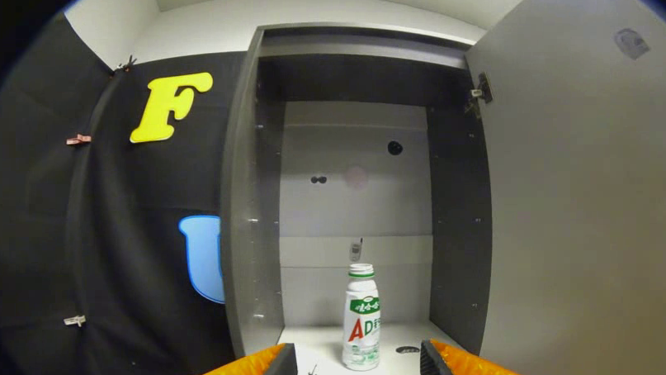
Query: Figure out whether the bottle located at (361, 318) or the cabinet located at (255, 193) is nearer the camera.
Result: The bottle.
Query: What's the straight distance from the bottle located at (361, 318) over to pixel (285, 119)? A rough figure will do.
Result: 520 millimeters.
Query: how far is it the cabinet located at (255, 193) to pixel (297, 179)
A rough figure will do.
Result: 206 millimeters.
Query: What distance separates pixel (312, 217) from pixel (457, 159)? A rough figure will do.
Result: 333 millimeters.
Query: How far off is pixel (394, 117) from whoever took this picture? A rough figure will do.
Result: 636 millimeters.
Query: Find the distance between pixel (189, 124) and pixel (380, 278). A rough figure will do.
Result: 762 millimeters.
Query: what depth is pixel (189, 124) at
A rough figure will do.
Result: 742 millimeters.
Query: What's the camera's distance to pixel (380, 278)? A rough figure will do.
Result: 552 millimeters.
